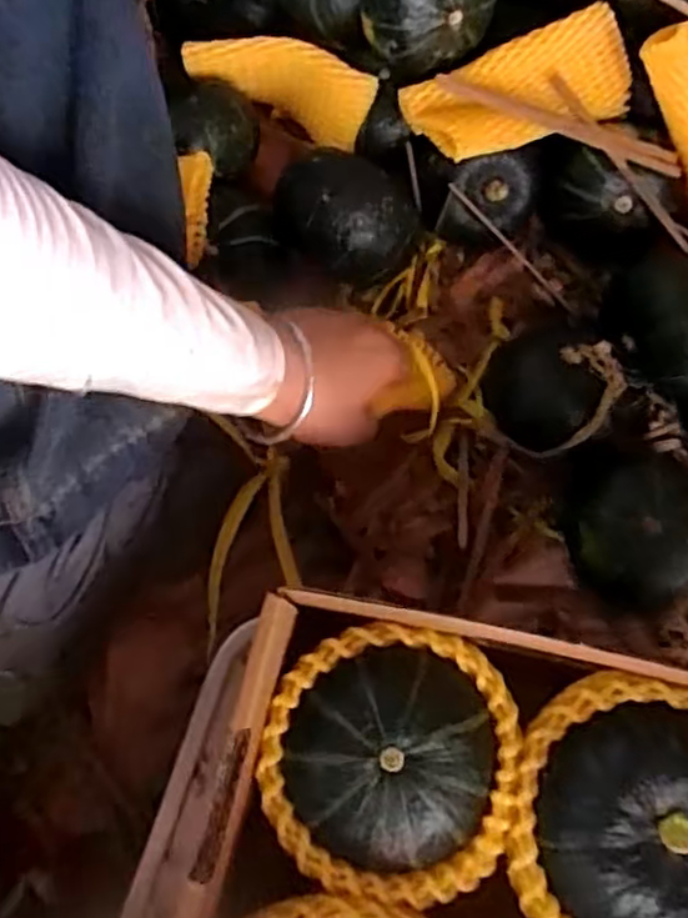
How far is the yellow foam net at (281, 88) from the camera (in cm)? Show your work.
Edge pixels: (184, 43), (357, 138)
True size ~ 13.7 cm
Size in the image = sqrt((357 - 184)**2 + (138 - 43)**2) = 197 px
Focal length ~ 830 px
Distance from the camera = focal length * true size / size in the image = 830 * 13.7 / 197 = 57.7 cm
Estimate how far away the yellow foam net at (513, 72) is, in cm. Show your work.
Edge pixels: (411, 130), (624, 42)
True size ~ 14.7 cm
Size in the image = sqrt((624 - 411)**2 + (130 - 42)**2) = 230 px
Distance from the camera = focal length * true size / size in the image = 830 * 14.7 / 230 = 53.0 cm
